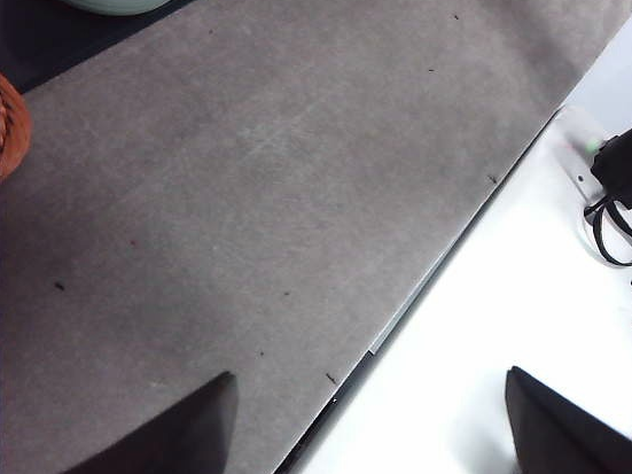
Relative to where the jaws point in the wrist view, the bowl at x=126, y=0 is 105 millimeters up.
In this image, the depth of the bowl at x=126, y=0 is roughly 302 millimeters.
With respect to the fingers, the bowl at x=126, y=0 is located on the left.
